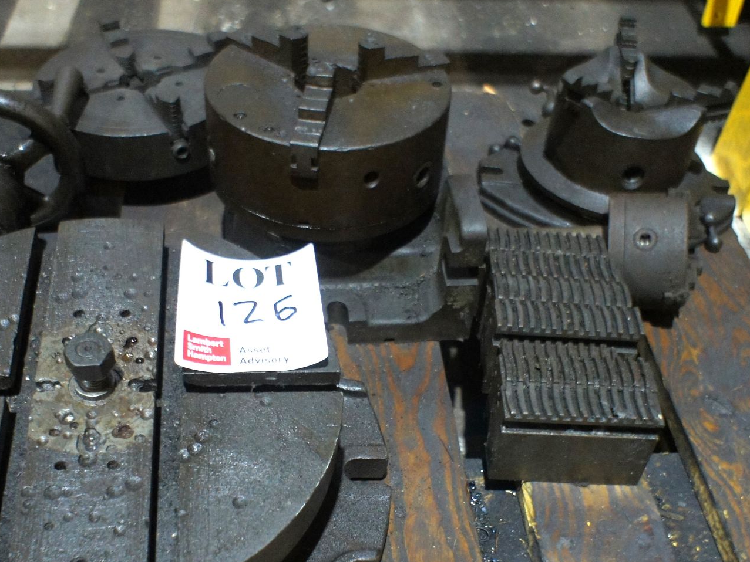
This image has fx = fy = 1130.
The paper lot tag — how wide is it in reality? 98mm
distance camera the paper lot tag 768mm
Does the metal block with grooves measure less than 200mm from side to side? Yes or no? yes
